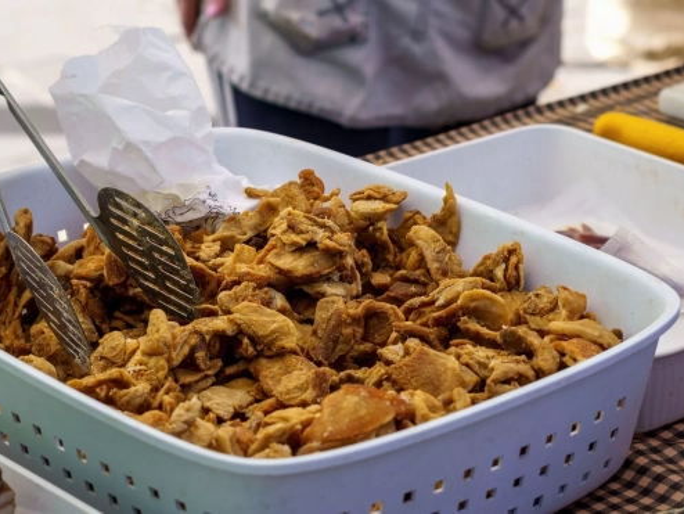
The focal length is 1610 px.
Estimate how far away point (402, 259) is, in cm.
105.0
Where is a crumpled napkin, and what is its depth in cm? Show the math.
Position in the image: (147, 130)
Edges: (86, 56), (220, 222)
Apparent size = √((220 − 86)² + (222 − 56)²) = 213 px
Physical size ≈ 14.4 cm
Distance from the camera = focal length × physical size ÷ apparent size = 1610 × 14.4 ÷ 213 = 108.8 cm
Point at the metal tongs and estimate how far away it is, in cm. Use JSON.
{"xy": [107, 223], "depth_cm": 98.5}
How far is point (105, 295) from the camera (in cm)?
101.0
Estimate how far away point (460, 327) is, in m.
0.955
